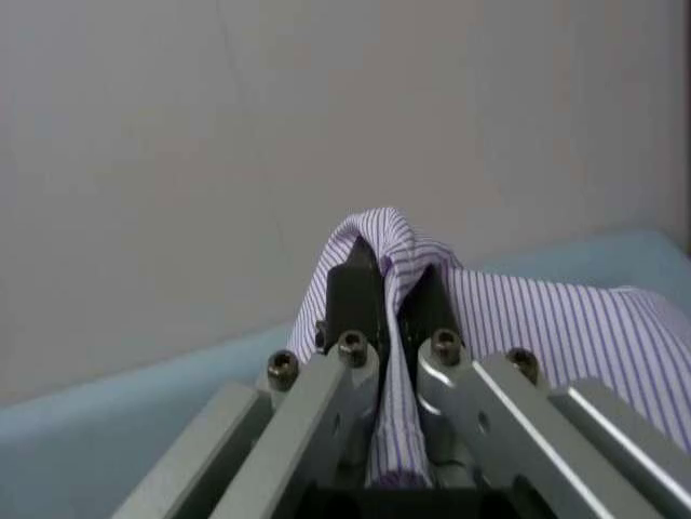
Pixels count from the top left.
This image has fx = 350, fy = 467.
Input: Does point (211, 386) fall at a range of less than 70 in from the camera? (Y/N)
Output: Y
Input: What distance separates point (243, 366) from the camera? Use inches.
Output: That's 29.3 in.
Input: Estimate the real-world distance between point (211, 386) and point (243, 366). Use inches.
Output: The distance is about 3.8 in.
